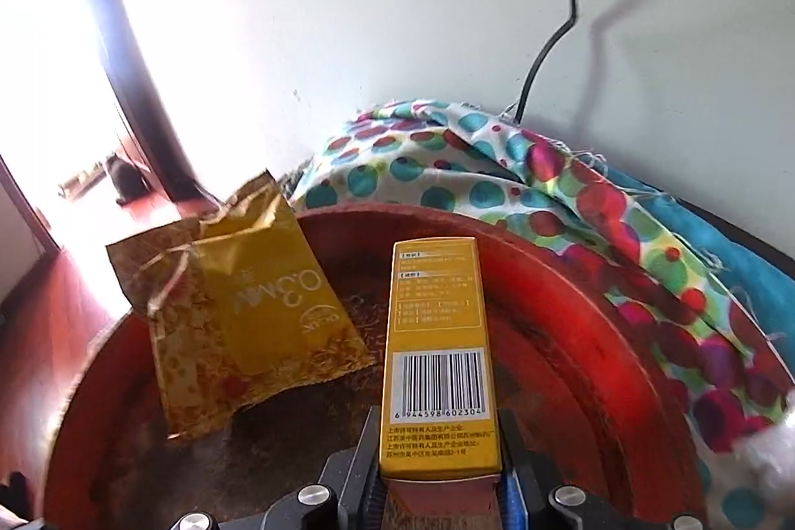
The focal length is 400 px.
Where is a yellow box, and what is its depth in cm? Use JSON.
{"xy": [440, 438], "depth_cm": 9.5}
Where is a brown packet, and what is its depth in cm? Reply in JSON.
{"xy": [245, 314], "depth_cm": 17.6}
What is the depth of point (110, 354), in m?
0.19
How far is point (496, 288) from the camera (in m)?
0.21
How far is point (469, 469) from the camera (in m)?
0.09
